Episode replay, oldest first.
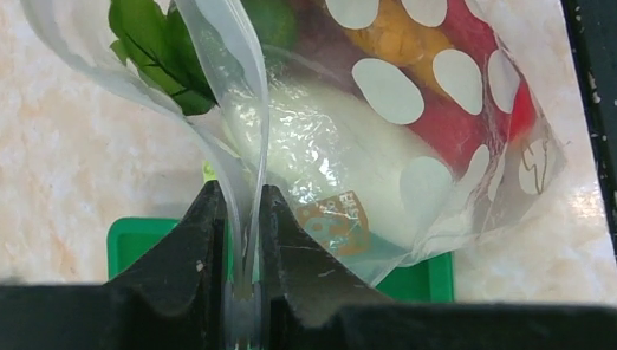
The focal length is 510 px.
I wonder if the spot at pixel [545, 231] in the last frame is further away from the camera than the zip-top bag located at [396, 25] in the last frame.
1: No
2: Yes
2

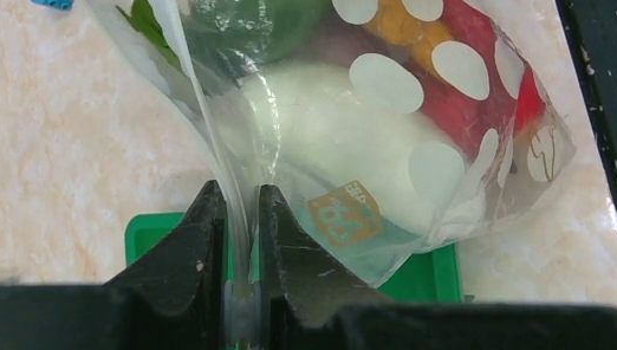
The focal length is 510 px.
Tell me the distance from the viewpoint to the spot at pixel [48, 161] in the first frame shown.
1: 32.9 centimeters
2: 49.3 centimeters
2

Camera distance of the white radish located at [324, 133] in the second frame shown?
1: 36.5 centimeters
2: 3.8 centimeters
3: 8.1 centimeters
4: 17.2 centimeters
4

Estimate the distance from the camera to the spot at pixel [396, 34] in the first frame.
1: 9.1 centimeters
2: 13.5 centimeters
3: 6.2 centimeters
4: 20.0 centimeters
4

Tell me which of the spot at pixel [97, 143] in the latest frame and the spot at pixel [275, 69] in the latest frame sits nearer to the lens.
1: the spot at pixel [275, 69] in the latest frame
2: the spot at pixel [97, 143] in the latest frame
1

